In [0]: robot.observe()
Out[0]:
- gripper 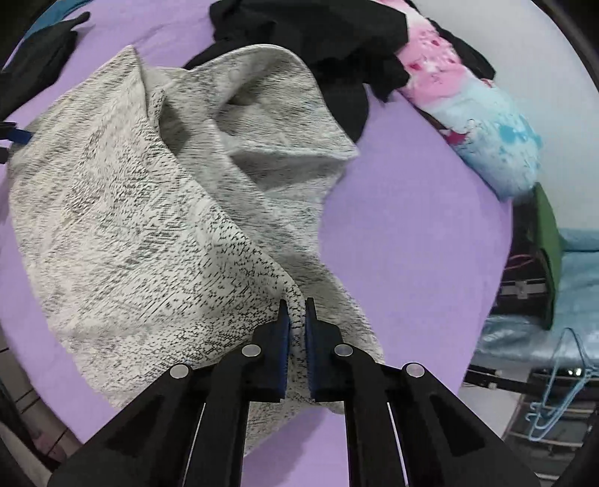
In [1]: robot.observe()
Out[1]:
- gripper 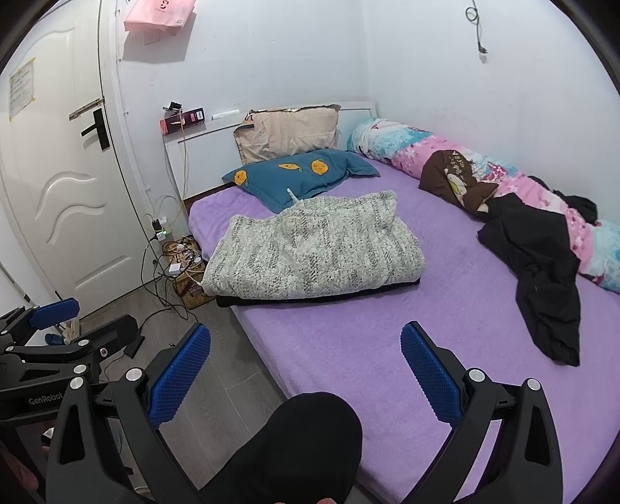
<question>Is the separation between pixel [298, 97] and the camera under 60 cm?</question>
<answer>No.</answer>
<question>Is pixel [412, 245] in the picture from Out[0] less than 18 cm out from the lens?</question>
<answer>No.</answer>
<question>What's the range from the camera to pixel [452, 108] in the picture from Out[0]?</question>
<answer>41.1 cm.</answer>
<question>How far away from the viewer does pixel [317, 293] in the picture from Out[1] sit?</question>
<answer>51.5 cm.</answer>
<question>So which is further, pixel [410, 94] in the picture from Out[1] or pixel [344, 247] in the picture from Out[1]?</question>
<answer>Pixel [410, 94] in the picture from Out[1].</answer>
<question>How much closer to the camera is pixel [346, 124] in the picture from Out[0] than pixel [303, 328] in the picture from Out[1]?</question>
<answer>15.1 cm.</answer>
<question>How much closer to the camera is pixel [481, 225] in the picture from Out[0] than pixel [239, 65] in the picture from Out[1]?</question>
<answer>66.7 cm.</answer>
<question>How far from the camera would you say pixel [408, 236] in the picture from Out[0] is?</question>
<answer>35.6 cm.</answer>
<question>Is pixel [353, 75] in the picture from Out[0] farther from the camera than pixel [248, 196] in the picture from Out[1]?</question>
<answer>No.</answer>
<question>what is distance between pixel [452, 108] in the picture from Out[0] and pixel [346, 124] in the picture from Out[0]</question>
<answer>38.6 cm.</answer>
